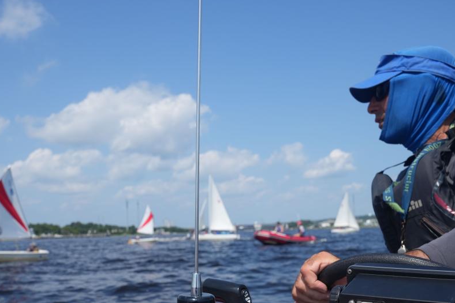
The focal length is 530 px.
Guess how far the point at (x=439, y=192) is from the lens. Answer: 129.3 centimeters.
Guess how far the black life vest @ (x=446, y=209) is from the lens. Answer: 126.1 centimeters.
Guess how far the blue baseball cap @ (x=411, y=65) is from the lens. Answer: 144.1 centimeters.
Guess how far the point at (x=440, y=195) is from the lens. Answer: 128.6 centimeters.
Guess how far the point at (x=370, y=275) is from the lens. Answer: 89.6 centimeters.
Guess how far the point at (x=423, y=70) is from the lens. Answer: 142.3 centimeters.
